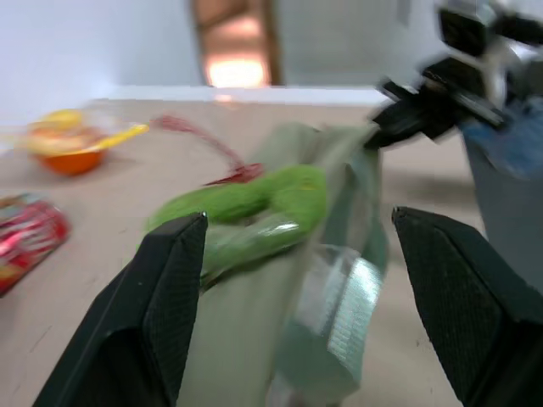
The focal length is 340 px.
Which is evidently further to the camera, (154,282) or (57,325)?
(57,325)

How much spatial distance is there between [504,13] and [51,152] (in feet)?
1.74

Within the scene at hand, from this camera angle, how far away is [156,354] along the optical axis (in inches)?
2.42

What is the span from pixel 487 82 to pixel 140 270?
293 millimetres

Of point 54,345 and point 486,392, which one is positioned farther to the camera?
point 54,345

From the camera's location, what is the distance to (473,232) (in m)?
0.08

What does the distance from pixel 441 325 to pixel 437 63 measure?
0.27m

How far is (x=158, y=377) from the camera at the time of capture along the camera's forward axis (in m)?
0.06

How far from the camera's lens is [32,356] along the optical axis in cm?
28.5

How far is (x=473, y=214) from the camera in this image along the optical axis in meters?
0.37

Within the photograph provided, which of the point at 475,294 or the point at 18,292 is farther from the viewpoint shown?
the point at 18,292

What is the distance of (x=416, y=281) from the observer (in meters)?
0.09

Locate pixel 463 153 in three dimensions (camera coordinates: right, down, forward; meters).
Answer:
(0.265, -0.070, 0.461)

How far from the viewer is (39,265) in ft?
1.22

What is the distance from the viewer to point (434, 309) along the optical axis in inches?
3.10

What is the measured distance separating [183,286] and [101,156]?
51.8 cm

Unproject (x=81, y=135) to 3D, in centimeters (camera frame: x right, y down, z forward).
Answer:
(-28.1, -10.0, 48.8)
